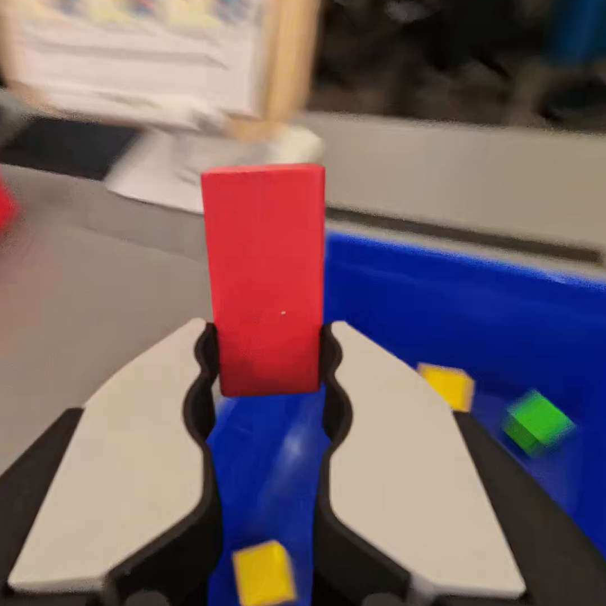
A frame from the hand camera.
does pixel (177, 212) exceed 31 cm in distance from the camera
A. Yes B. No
A
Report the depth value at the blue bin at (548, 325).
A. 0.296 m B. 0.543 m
A
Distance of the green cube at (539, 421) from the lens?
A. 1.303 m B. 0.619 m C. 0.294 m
C
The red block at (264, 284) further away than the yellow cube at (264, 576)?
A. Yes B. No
B
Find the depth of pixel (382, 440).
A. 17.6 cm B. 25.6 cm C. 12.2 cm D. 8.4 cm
D
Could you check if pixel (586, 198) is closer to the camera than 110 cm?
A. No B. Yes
B
